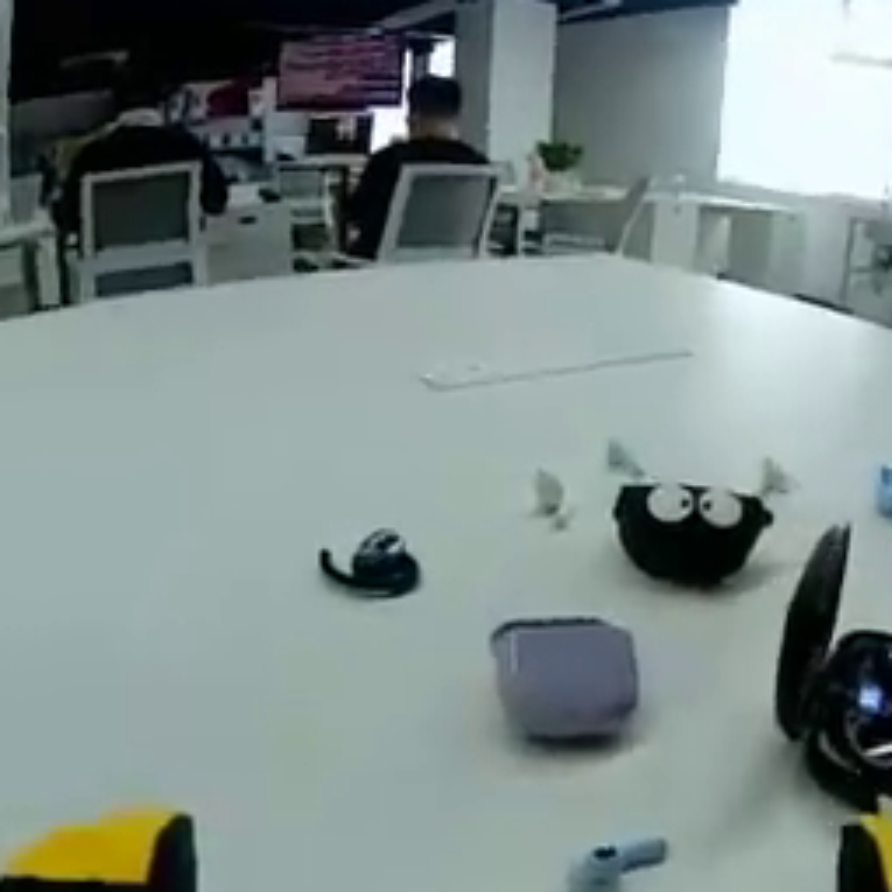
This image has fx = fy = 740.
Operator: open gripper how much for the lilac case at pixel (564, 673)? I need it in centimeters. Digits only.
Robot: 4.7
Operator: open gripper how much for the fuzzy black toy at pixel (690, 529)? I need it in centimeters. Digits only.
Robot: 4.4
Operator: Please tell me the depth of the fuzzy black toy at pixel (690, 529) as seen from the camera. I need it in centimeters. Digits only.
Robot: 32.8
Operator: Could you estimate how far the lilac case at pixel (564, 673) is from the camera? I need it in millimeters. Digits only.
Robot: 238
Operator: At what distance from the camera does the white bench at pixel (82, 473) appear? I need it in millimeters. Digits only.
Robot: 410
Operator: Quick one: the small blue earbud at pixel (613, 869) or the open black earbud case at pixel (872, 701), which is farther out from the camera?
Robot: open black earbud case
